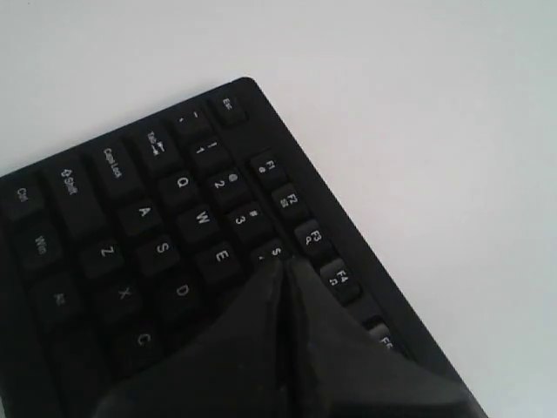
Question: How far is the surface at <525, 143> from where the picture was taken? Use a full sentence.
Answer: From the viewpoint of this photo, the surface at <525, 143> is 0.232m away.

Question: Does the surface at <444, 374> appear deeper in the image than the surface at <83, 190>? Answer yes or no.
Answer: no

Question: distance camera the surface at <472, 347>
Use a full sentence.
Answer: The surface at <472, 347> appears at a camera distance of 0.184m.

